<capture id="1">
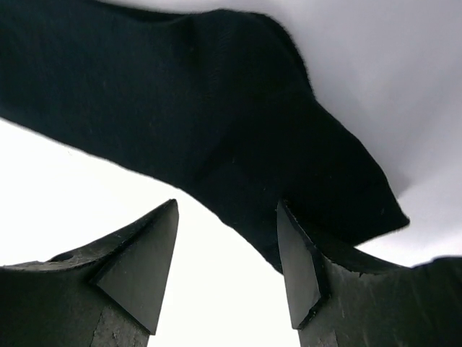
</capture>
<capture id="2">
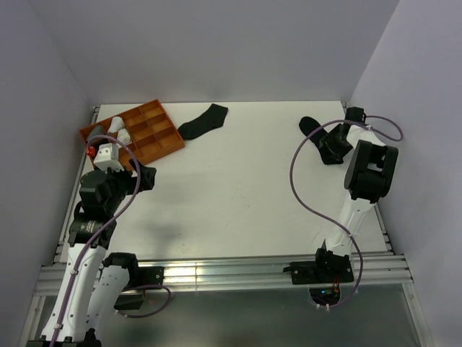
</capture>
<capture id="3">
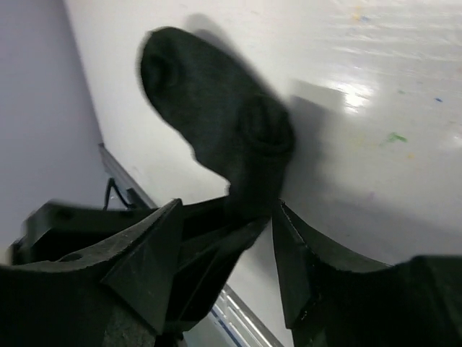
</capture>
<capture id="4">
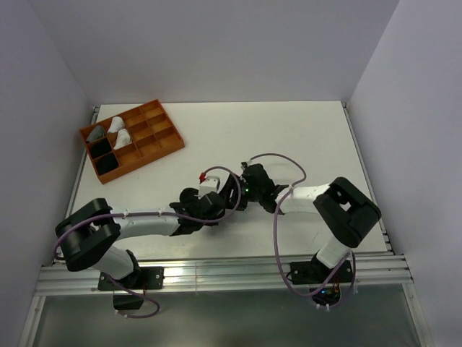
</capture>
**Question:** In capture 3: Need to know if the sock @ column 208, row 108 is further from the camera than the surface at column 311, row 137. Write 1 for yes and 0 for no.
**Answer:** 1

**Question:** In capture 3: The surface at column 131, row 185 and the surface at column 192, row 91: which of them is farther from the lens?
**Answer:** The surface at column 131, row 185 is further away.

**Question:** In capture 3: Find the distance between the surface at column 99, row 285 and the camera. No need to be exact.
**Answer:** 6 centimeters, roughly.

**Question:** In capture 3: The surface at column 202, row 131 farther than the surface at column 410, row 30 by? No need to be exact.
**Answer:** Approximately 11 centimeters.

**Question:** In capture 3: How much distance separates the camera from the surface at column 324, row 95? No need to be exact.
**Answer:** It's roughly 13 centimeters from the lens.

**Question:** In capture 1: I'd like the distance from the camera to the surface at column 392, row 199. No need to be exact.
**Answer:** Somewhere near 12 centimeters.

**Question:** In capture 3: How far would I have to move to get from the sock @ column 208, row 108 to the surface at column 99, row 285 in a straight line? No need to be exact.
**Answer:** Looks like 15 centimeters.

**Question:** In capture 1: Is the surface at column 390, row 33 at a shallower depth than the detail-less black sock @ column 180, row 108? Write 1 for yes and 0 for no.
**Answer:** 1

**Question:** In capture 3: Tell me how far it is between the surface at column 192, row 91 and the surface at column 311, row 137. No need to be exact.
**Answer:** Looks like 10 centimeters.

